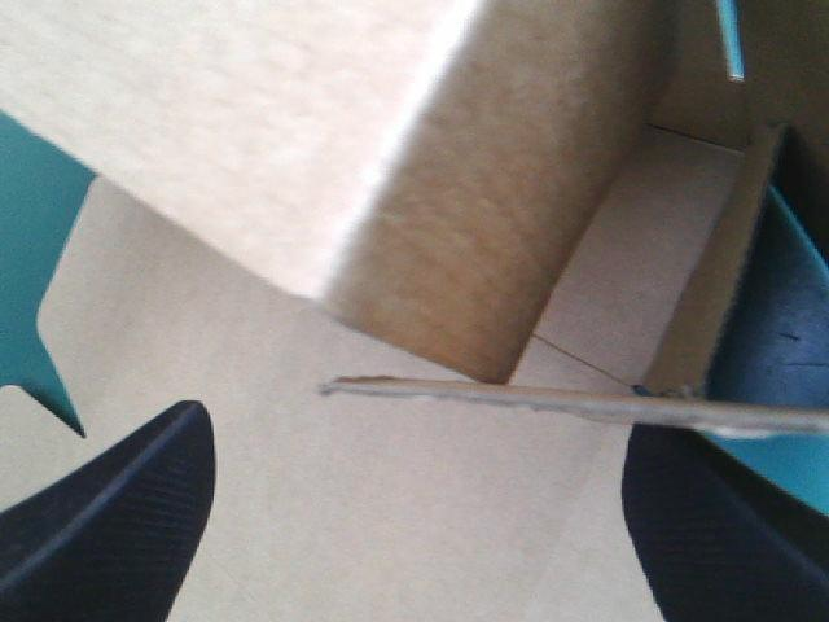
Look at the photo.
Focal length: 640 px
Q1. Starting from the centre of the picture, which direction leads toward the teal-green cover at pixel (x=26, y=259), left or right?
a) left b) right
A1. a)

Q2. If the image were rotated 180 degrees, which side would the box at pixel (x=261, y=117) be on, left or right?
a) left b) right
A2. b)

